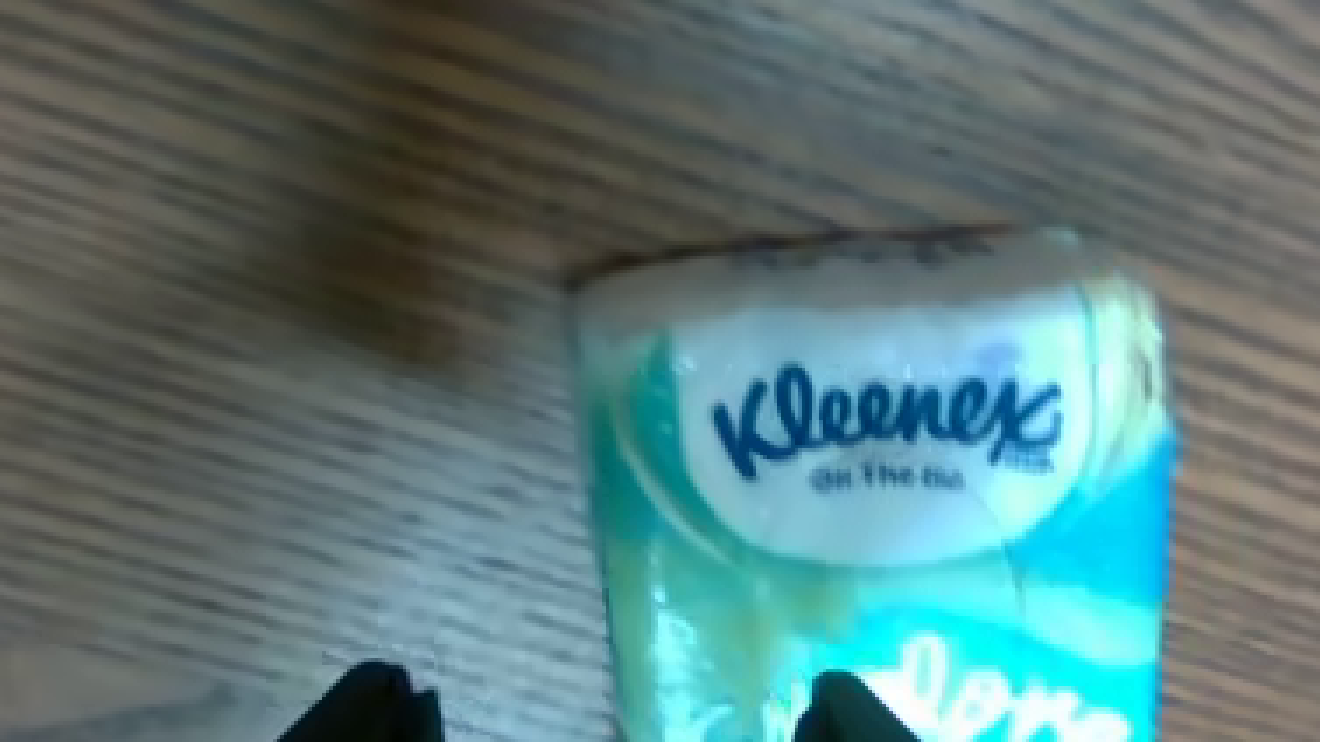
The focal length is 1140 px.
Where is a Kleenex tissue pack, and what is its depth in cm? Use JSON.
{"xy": [887, 516], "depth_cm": 10.3}
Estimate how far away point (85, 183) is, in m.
0.12
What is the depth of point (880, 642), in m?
0.10
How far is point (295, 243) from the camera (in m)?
0.12
